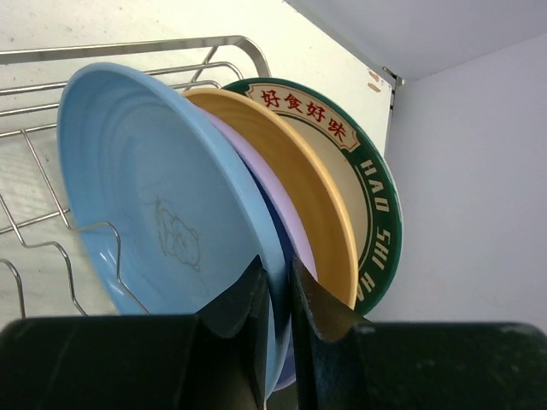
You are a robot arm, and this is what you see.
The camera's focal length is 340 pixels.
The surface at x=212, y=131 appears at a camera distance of 12.6 centimeters.
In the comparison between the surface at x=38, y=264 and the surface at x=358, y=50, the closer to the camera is the surface at x=38, y=264.
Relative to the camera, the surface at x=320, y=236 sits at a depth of 17.9 centimeters.
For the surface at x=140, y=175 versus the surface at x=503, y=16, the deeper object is the surface at x=503, y=16.
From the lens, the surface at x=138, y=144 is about 18.8 centimeters away.
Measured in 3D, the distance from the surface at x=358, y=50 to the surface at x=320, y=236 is 44.2 centimeters.
